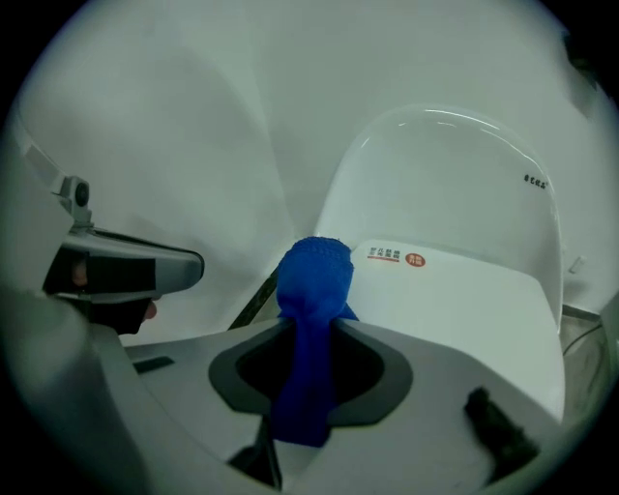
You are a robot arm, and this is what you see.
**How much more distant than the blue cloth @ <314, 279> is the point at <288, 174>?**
46.8 cm.

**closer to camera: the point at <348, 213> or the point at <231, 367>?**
The point at <231, 367>.

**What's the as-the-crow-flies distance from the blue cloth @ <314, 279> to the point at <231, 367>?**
7.1 cm.

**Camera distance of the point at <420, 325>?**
10.1 cm.

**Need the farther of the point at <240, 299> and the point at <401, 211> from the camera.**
The point at <240, 299>.

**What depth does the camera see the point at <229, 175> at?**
40.5 cm.

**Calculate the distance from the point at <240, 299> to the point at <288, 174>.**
56.0 cm.

